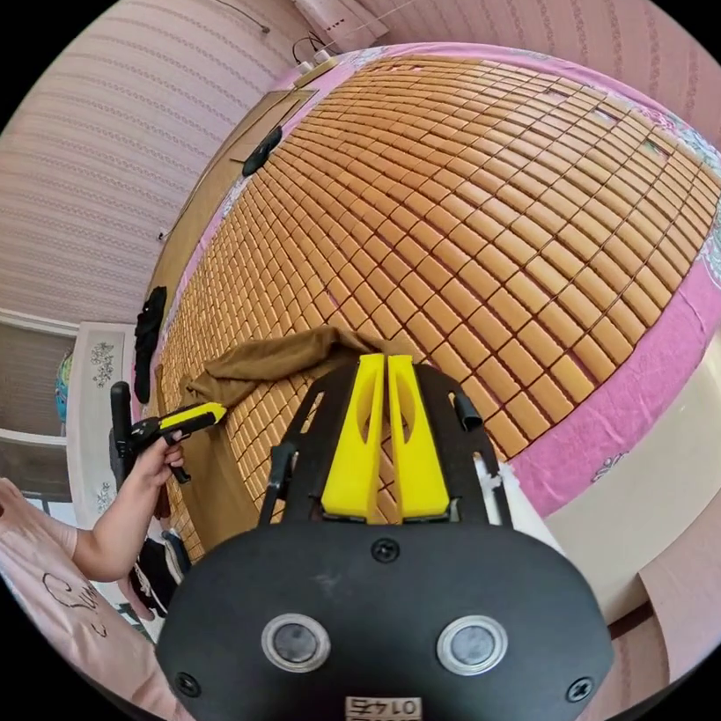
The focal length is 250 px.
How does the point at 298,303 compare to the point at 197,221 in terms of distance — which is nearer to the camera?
the point at 298,303

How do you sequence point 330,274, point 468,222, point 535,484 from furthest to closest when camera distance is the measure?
point 330,274 → point 468,222 → point 535,484

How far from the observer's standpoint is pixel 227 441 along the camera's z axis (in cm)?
43.4

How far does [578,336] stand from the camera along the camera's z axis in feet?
0.499

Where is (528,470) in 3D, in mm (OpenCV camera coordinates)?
(144, 98, 170)

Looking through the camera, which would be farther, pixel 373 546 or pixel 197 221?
pixel 197 221

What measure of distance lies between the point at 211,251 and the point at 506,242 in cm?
76.0

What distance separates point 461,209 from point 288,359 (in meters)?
0.288

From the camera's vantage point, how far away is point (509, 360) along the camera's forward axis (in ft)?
0.614

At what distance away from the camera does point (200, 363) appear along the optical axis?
0.558 metres

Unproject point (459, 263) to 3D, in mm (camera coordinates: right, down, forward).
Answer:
(97, -97, 220)

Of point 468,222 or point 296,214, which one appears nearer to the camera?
point 468,222

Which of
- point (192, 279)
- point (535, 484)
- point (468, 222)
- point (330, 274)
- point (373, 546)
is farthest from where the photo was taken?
point (192, 279)

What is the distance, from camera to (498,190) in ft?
0.651

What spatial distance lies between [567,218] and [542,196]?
0.036 m

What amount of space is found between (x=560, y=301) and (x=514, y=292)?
0.043 m

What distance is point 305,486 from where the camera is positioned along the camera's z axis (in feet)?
0.209

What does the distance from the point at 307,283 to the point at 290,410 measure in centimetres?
18.1

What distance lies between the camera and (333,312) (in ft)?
1.015

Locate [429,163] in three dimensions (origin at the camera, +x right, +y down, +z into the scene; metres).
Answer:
(0.083, -0.257, 0.250)

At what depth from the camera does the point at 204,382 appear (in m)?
0.500

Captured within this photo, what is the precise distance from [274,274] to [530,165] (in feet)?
1.342

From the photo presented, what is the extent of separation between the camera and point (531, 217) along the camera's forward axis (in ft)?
0.587
